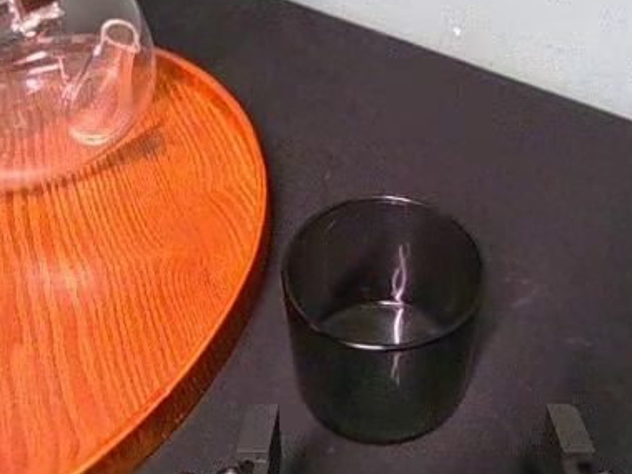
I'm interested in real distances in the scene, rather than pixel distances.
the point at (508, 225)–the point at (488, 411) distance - 0.099 m
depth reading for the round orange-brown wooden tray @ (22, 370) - 0.260 m
